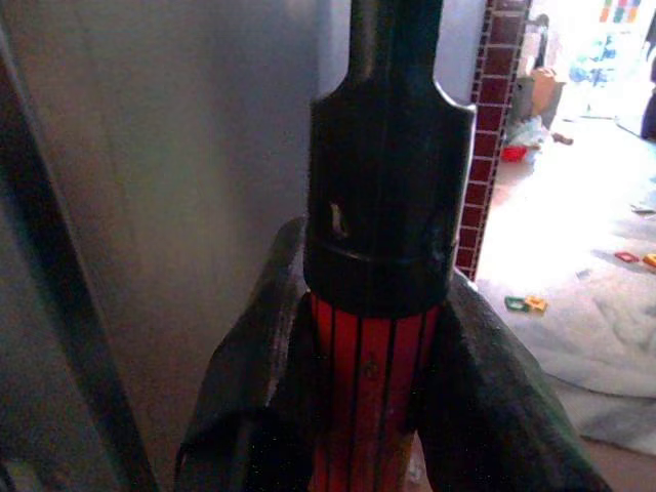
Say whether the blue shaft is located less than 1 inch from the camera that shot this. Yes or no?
No blue shaft in view, so I can't say.

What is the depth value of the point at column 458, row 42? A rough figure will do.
29 inches.

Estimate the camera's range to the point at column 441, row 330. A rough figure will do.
3 inches.

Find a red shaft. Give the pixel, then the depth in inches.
column 367, row 394, 3 inches

